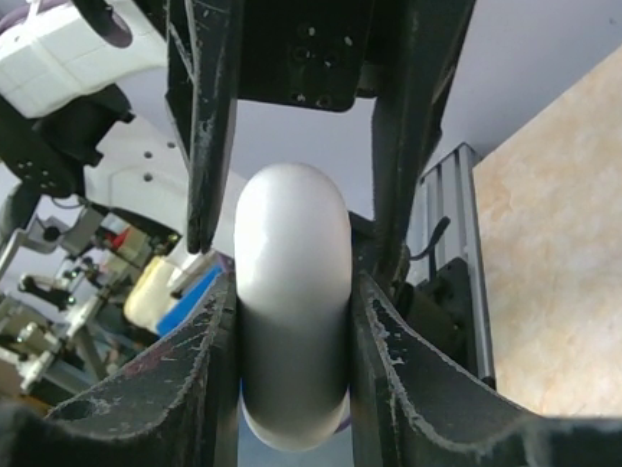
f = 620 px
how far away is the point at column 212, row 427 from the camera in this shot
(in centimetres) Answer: 8.3 centimetres or so.
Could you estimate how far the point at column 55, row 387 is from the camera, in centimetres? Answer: The depth is 336.4 centimetres.
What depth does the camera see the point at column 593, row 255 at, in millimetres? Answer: That's 470 millimetres.
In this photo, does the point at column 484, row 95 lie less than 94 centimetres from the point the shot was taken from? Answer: yes
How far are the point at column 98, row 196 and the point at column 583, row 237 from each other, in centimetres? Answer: Somewhere around 38.3 centimetres.
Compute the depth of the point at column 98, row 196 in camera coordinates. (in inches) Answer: The point at column 98, row 196 sits about 19.1 inches away.
